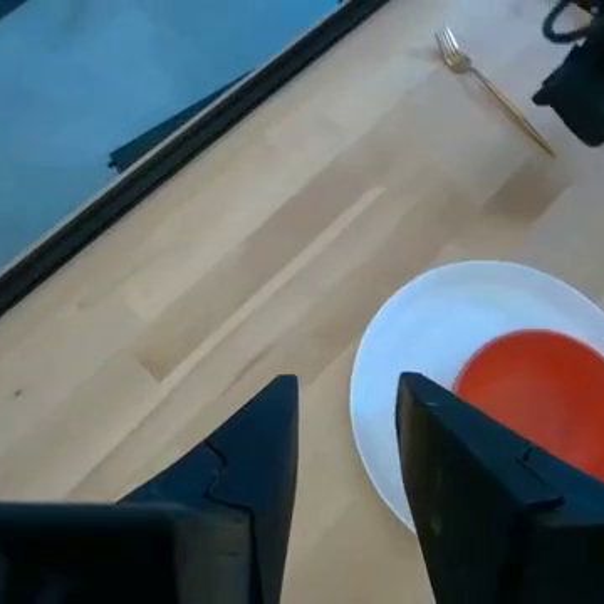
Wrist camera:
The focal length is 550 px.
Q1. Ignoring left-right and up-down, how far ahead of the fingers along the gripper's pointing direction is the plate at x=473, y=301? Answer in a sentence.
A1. The gripper's remaining advance to be level with the plate at x=473, y=301 is 0.381 meters.

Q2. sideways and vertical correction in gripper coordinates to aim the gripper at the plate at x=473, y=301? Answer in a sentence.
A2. In the tool frame, pointing the fingers straight at the plate at x=473, y=301 calls for a shift of 0.163 meters to the right and 0.111 meters down.

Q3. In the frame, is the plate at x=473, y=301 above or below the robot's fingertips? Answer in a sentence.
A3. The plate at x=473, y=301 appears above the robot's fingertips in the frame.

